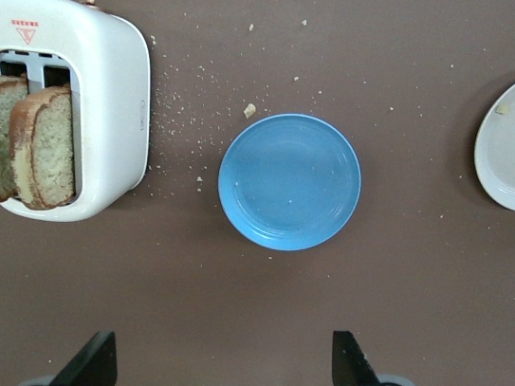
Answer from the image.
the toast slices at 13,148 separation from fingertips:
9.6 in
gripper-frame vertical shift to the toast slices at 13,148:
up: 3.6 in
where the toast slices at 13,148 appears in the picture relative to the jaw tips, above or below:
above
